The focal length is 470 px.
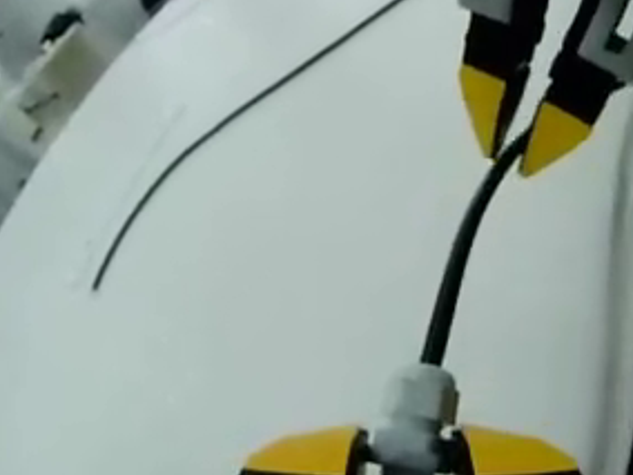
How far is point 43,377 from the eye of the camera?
46.5 centimetres

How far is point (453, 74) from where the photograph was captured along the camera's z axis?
1.175 ft

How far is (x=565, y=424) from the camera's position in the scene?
0.18 metres

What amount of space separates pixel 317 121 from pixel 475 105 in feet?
0.86

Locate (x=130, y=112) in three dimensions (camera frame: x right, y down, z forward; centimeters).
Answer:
(-32.6, -20.6, 74.9)

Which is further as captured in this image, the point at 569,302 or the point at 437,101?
the point at 437,101

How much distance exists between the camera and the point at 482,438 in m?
0.10

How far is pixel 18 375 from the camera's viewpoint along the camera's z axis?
1.656ft

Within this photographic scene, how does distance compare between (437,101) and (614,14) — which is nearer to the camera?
(614,14)

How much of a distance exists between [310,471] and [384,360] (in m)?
0.17

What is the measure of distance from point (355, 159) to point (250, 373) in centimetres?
17.9

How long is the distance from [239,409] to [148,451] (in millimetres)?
98

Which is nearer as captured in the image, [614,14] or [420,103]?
[614,14]

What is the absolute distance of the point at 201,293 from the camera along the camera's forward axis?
379 mm

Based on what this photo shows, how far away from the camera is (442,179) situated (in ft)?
1.00

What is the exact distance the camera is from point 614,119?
25.3cm

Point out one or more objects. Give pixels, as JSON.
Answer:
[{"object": "white cable gland", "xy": [413, 406]}]

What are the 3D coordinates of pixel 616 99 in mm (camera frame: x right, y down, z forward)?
(197, -93, 259)
